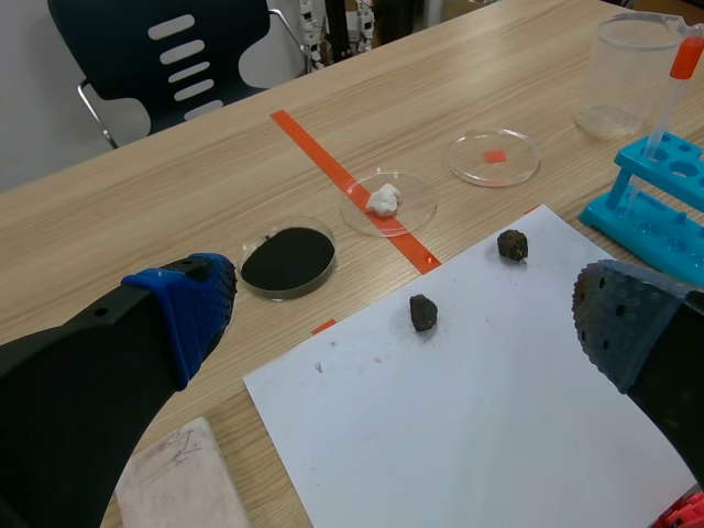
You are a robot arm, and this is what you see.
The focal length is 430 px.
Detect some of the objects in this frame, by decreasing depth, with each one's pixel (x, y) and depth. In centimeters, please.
1. black chair: [175, 57], 100.5 cm
2. petri dish: [499, 157], 44.6 cm
3. petri dish: [418, 205], 41.3 cm
4. white lump: [385, 201], 40.2 cm
5. clear plastic beaker: [634, 53], 38.5 cm
6. petri dish: [288, 257], 38.2 cm
7. black powder: [293, 257], 38.1 cm
8. dark brown rock: [512, 244], 34.9 cm
9. blue test tube rack: [664, 237], 34.3 cm
10. dark brown rock: [424, 311], 31.7 cm
11. white paper sheet: [468, 395], 29.0 cm

